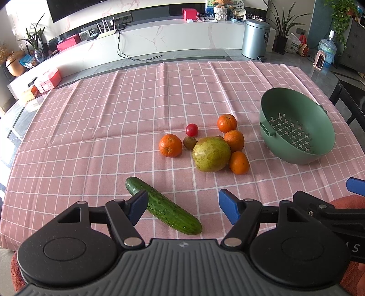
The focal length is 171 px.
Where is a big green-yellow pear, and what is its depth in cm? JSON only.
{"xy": [211, 154], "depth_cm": 27.5}
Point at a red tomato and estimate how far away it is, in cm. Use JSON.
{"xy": [192, 129], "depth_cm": 35.2}
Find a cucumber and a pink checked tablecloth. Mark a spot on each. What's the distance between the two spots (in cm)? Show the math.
Cucumber: pixel (163, 205), depth ~ 25.0 cm
Pink checked tablecloth: pixel (102, 127), depth ~ 39.4 cm
Offset across the image ~ 22.5 cm
Depth offset = 39.4 - 25.0 = 14.4 cm
Straight-line distance = sqrt(offset across the image**2 + depth offset**2) = sqrt(22.5**2 + 14.4**2) = 26.7 cm
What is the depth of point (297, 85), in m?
0.48
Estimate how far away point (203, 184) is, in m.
0.30
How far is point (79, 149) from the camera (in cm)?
36.2
